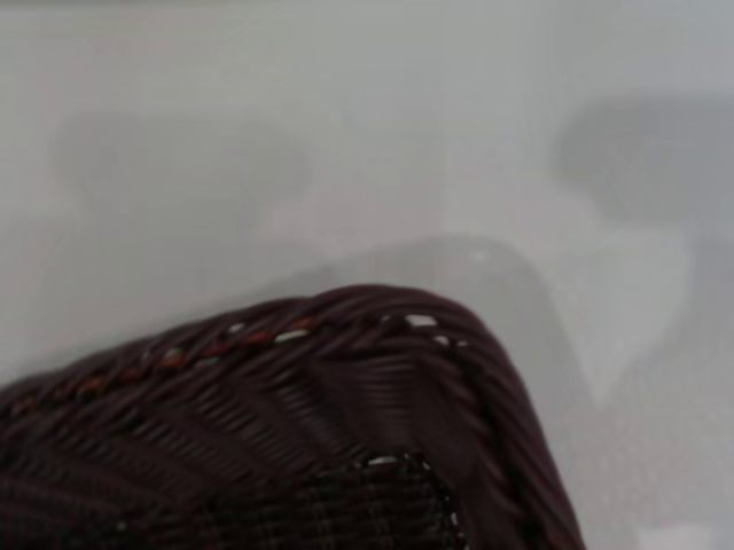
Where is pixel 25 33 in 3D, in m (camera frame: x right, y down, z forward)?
(-0.188, -0.131, 0.378)

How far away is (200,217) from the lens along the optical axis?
0.335 m

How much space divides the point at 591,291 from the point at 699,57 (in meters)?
0.125

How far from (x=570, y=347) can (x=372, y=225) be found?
0.107 meters

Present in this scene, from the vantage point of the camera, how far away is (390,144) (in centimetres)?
33.5

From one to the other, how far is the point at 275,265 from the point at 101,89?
0.137 m

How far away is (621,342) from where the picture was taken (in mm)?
315

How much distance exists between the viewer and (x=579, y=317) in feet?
1.045

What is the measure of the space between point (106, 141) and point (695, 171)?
0.936 feet

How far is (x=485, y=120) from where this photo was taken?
13.17 inches

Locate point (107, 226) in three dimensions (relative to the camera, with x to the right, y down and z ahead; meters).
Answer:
(-0.130, -0.025, 0.340)

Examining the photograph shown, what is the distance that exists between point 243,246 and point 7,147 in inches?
5.55

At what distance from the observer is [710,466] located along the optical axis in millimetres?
304

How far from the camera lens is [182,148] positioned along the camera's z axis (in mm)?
347

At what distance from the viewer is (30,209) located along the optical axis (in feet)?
1.143

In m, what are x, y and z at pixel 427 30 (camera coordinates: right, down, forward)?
(0.026, -0.125, 0.353)

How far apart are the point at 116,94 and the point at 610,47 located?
0.817 feet

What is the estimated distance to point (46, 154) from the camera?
0.355 metres
